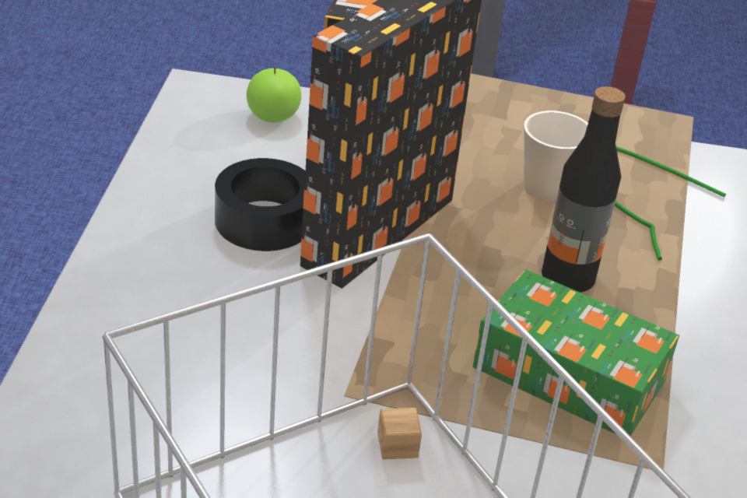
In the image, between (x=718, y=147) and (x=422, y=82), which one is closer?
(x=422, y=82)

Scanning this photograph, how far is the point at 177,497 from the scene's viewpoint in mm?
1068

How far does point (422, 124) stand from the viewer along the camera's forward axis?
129.9 cm

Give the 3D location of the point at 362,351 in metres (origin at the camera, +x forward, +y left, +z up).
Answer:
(1.233, 0.011, -0.102)

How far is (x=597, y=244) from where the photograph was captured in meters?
1.298

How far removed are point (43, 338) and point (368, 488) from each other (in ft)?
1.191

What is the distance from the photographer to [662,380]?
121.2cm

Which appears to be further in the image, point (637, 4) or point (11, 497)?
point (637, 4)

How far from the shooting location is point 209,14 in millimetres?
3561

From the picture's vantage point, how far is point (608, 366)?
115.0cm

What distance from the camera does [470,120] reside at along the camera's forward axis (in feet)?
5.236

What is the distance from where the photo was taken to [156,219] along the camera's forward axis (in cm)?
137.7

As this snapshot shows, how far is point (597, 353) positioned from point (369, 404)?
0.222 m

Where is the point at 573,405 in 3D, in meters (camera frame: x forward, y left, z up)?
(1.180, -0.191, -0.150)

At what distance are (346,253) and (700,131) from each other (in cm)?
220.4

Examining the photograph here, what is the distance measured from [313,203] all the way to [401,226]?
135 millimetres

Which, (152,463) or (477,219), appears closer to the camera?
(152,463)

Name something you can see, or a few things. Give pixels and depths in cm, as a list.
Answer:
- cup [548,157]: 141.7 cm
